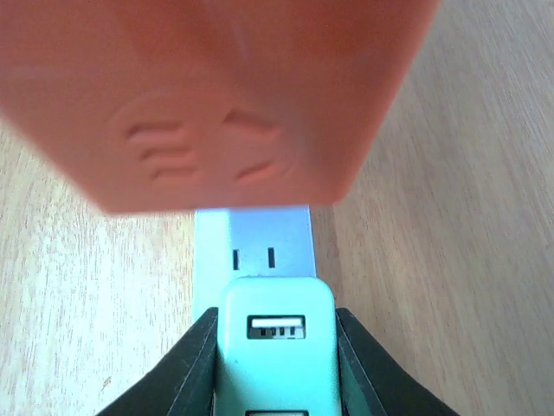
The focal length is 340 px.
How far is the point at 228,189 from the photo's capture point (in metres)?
0.07

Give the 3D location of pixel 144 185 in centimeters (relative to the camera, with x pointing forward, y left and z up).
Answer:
(6.4, 2.4, 0.4)

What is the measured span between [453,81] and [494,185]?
0.212ft

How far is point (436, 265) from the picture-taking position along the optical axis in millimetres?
150

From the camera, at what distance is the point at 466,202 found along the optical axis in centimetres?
16.2

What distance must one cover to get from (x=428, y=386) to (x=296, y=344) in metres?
0.09

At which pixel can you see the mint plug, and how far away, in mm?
[277, 303], 73 mm

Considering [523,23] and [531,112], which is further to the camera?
[523,23]

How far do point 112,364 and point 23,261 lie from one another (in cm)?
6.3

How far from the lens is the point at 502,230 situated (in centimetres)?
15.6

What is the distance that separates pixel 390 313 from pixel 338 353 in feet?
0.27

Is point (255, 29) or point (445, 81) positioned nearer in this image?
point (255, 29)

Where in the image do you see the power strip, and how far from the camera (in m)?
[251, 234], 0.125 m

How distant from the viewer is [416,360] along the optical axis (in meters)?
0.14

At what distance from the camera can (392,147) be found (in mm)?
173

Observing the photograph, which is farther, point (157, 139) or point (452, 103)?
point (452, 103)

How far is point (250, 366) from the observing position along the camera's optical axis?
0.07m

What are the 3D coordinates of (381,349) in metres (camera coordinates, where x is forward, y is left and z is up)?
(0.067, -0.021, -0.028)

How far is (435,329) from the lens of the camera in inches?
5.51
